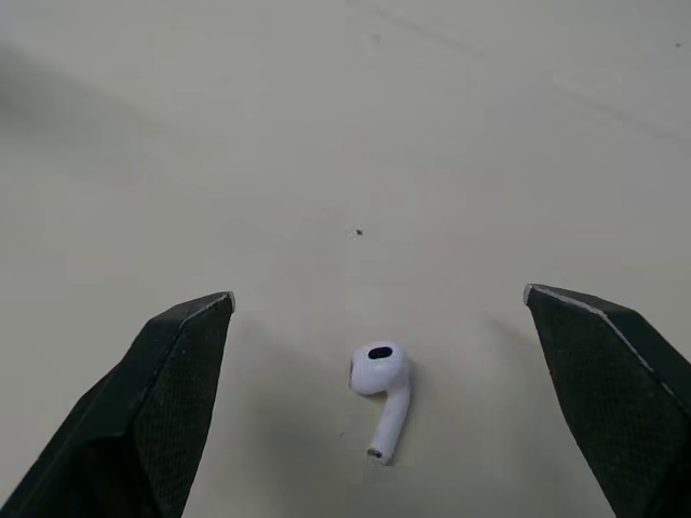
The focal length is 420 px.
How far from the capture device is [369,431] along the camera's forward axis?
109 millimetres

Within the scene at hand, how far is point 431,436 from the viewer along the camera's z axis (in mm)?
109

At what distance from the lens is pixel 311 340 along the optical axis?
0.393ft

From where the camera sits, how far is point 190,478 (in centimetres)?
7.4

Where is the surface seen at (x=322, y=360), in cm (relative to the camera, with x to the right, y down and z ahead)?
(-0.7, 2.8, 11.7)

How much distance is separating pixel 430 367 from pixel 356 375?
0.022 metres

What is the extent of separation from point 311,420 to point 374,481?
0.070 feet

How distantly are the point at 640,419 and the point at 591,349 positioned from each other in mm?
15

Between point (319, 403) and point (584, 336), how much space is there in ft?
0.216

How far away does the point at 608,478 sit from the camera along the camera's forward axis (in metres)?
0.071

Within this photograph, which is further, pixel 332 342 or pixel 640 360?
pixel 332 342

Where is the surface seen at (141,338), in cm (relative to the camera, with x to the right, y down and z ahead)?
(-3.4, 1.3, 7.0)

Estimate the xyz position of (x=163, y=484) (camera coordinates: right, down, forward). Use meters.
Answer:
(-0.028, 0.034, 0.063)

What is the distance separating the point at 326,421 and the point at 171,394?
0.174 ft

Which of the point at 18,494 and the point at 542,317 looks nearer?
the point at 18,494

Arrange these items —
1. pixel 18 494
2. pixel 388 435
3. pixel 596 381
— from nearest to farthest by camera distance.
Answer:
pixel 18 494
pixel 596 381
pixel 388 435

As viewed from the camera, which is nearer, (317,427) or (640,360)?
(640,360)

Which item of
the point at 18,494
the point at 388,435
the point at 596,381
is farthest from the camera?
the point at 388,435

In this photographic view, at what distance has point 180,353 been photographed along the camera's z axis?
0.229 feet

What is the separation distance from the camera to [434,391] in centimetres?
11.5

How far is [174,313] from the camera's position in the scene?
79 mm

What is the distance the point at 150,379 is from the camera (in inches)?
2.46
